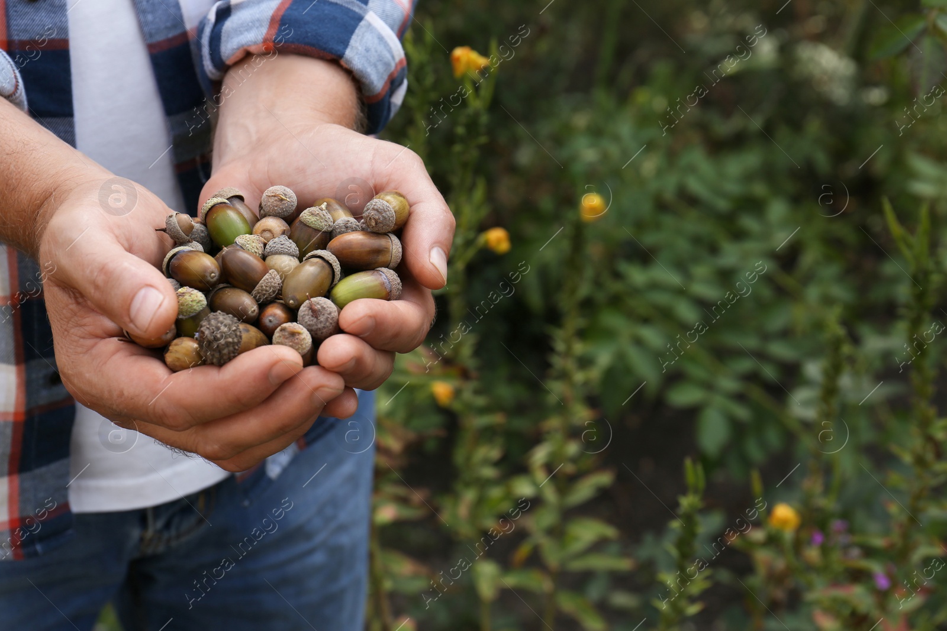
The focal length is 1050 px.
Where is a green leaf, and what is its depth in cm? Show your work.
Pixel: (599, 563)
Edge pixels: (566, 563), (634, 563)
Size in the image = 634 − 566 = 68 px
Physical size ≈ 4.0 cm
Distance from the camera = focal length × physical size ÷ size in the image = 1050 × 4.0 ÷ 68 = 61.8 cm
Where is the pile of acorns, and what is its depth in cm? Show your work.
Pixel: (274, 271)
Edge pixels: (129, 336), (407, 217)
Size in the image = √((407 − 129)² + (336 − 217)²) = 302 px
Physical size ≈ 12.1 cm
Distance from the camera = focal length × physical size ÷ size in the image = 1050 × 12.1 ÷ 302 = 42.1 cm
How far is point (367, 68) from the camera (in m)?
0.460
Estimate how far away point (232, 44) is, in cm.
44.1
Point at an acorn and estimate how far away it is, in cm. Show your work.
Pixel: (367, 250)
Edge pixels: (326, 248), (400, 252)
Size in the image = √((400 − 326)² + (252 − 248)²) = 74 px
Physical size ≈ 3.0 cm
Distance from the camera = focal length × physical size ÷ size in the image = 1050 × 3.0 ÷ 74 = 42.6 cm
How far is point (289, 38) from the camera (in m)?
0.452
